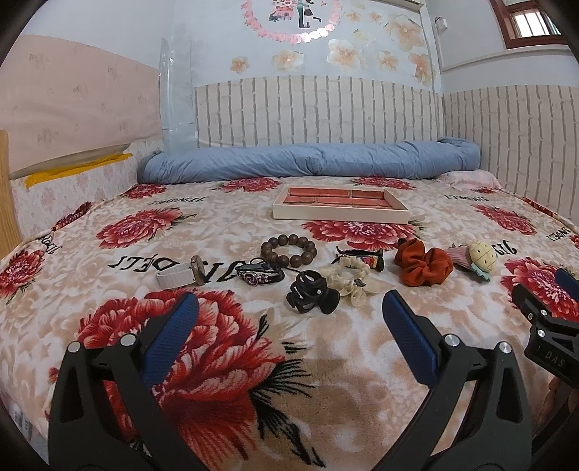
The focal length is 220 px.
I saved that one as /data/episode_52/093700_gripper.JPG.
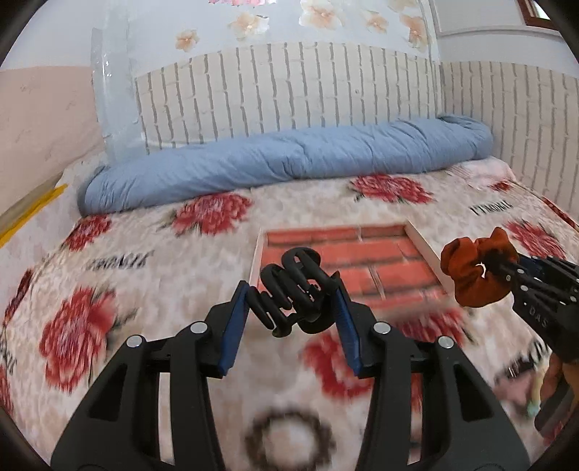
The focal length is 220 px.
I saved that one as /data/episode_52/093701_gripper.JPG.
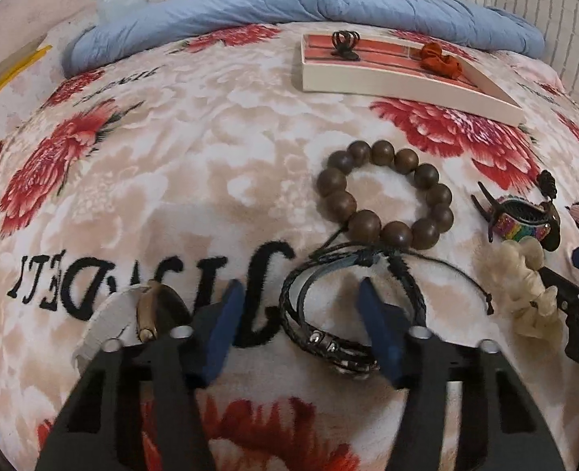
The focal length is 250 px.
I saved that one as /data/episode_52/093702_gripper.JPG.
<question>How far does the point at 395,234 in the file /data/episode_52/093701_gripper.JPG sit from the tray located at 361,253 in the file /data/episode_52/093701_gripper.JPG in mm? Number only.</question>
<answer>111</answer>
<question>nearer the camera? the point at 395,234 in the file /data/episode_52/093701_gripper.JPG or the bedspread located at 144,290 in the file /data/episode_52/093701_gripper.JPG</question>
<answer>bedspread located at 144,290 in the file /data/episode_52/093701_gripper.JPG</answer>
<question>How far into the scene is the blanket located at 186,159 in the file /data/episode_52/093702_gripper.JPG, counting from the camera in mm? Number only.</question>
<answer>184</answer>
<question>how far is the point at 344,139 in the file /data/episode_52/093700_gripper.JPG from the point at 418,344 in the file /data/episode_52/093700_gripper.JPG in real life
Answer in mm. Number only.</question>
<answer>1503</answer>
